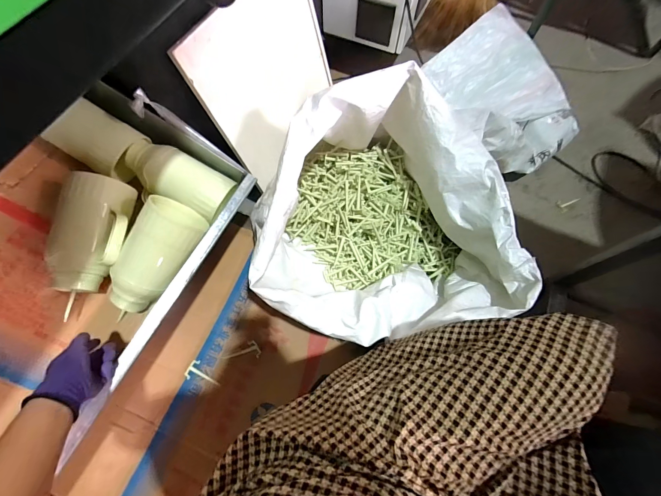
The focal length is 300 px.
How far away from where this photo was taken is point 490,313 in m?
0.631

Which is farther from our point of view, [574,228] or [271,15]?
[574,228]

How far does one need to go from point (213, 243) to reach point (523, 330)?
2.004 ft

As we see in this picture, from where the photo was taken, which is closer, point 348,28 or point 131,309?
point 131,309

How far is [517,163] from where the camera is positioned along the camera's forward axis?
3.468 feet

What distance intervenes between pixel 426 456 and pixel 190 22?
91.1 centimetres

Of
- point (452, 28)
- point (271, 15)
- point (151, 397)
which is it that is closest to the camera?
point (151, 397)

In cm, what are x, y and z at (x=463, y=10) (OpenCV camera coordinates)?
(61.8, -110.6, 140.0)

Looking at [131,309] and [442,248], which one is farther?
[442,248]

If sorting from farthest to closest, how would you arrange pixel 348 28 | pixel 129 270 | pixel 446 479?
pixel 348 28 > pixel 129 270 > pixel 446 479

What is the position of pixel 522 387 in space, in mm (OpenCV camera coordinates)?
(233, 169, 364)

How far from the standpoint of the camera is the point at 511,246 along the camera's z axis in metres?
0.699

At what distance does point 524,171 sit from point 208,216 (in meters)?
1.073

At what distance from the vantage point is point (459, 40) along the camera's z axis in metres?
1.195

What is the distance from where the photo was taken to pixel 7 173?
0.682m

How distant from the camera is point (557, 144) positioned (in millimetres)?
1044

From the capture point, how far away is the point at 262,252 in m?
0.635

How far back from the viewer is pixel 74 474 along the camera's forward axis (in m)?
0.698

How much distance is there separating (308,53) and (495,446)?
1165 millimetres

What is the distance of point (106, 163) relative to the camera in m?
0.670

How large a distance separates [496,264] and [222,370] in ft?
2.501

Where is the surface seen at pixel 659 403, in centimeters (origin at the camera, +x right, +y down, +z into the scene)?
(60.8, 28.7, 55.5)

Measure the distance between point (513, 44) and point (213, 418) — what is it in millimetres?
1626
